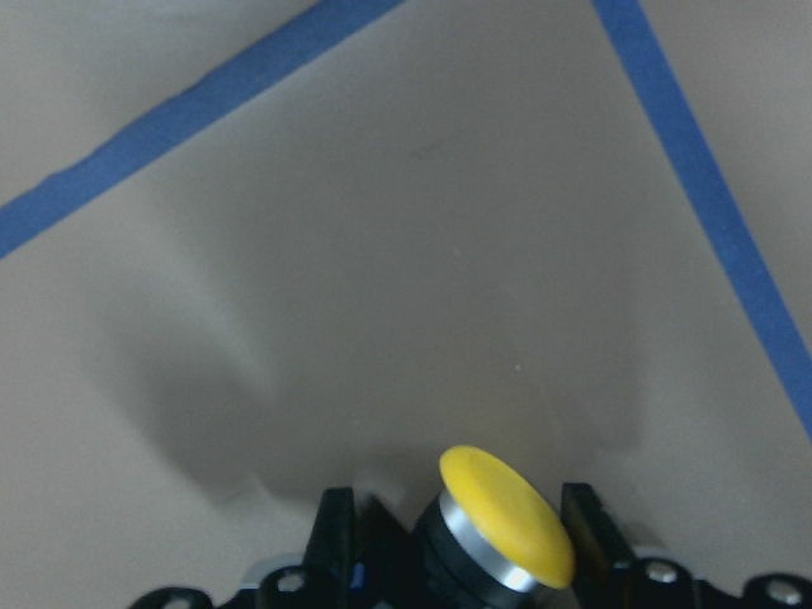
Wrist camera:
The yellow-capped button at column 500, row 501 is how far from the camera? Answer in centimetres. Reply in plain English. Seen from the camera, the yellow-capped button at column 500, row 501 lies at a depth of 13.1 centimetres.
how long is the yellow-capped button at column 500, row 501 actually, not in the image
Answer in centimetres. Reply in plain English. The longest side of the yellow-capped button at column 500, row 501 is approximately 4.0 centimetres.
